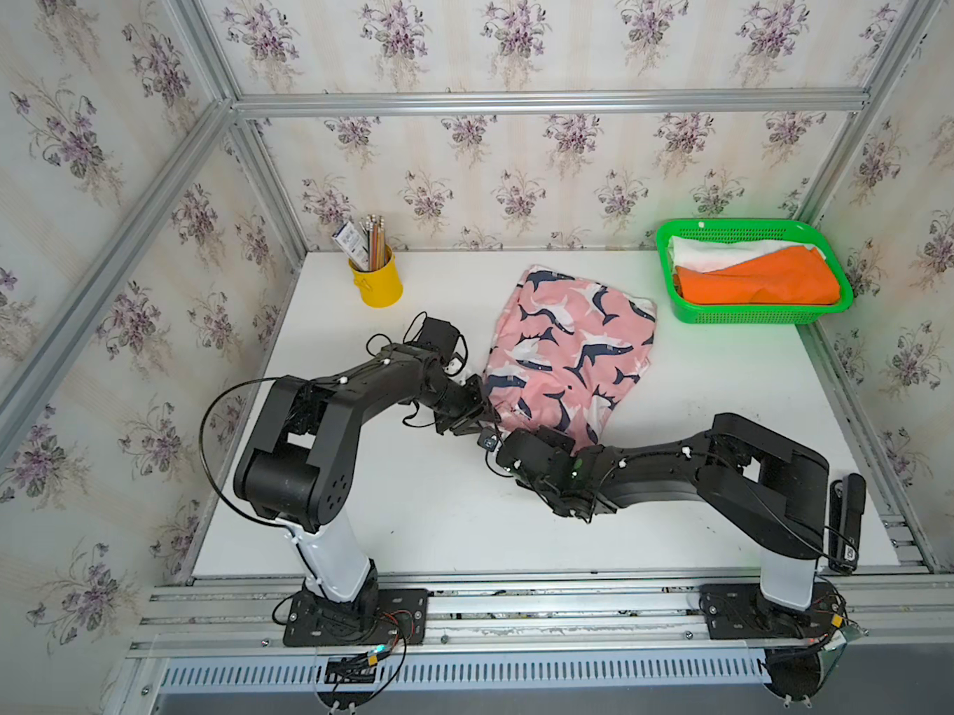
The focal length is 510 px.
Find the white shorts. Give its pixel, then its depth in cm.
(689, 257), 111.9 cm
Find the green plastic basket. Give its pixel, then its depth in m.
(690, 313), 1.028 m
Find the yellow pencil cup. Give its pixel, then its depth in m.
(382, 288), 1.062 m
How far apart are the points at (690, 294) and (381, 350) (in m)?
0.634
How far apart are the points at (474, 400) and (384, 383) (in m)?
0.253
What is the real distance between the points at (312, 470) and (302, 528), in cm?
6.6
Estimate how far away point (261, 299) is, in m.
1.104
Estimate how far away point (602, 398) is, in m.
0.953
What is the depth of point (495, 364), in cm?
98.4
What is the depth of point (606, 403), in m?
0.951
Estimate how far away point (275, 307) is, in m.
1.160
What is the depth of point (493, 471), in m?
0.787
